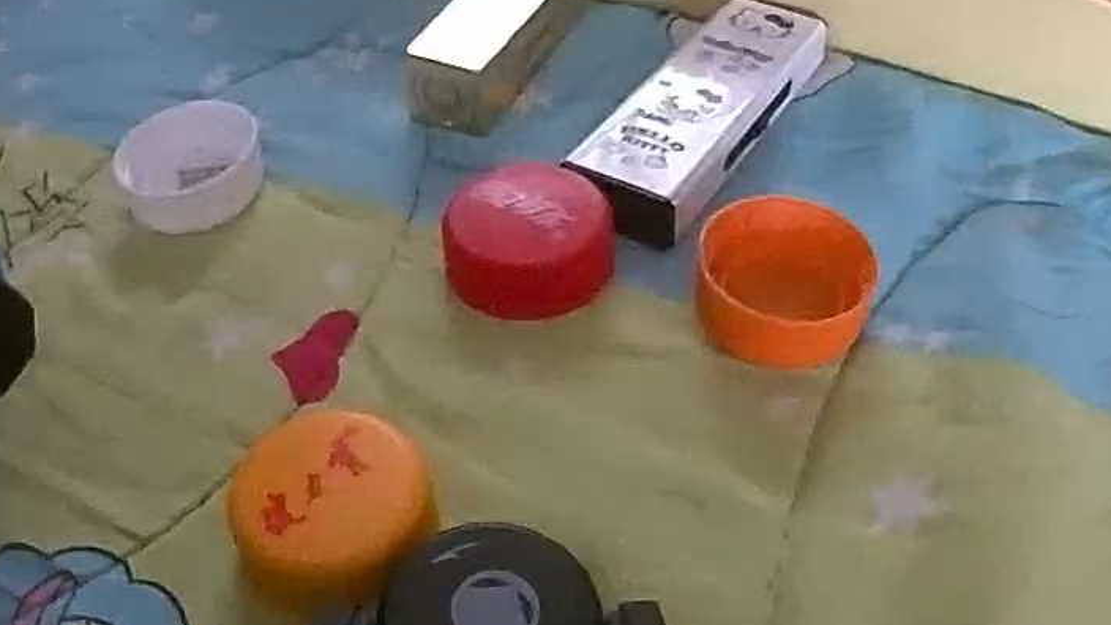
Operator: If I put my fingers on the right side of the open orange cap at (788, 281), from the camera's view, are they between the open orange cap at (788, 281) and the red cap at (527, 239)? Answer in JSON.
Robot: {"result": "no"}
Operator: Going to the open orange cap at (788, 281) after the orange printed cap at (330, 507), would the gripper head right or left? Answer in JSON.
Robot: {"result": "right"}
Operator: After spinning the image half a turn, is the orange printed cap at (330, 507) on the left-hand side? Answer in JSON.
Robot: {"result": "no"}
